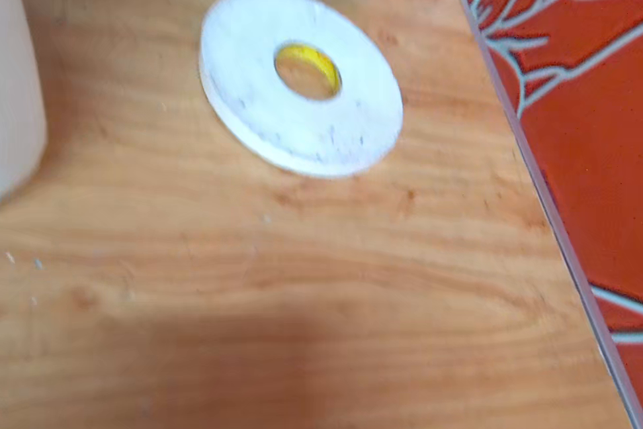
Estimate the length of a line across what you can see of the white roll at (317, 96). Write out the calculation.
Real span ~ 12.2 cm
Endpoints: (205, 18), (391, 148)
Span in the image = sqrt((391 - 205)**2 + (148 - 18)**2) = 227 px
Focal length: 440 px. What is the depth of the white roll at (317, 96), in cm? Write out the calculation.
Depth = focal length * real span / span in the image = 440 * 12.2 / 227 = 23.6 cm
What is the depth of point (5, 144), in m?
0.15
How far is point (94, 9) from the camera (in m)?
0.23
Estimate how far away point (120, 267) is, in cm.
17.4
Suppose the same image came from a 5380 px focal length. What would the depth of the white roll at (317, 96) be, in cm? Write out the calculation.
Depth = focal length * real span / span in the image = 5380 * 12.2 / 227 = 289.1 cm
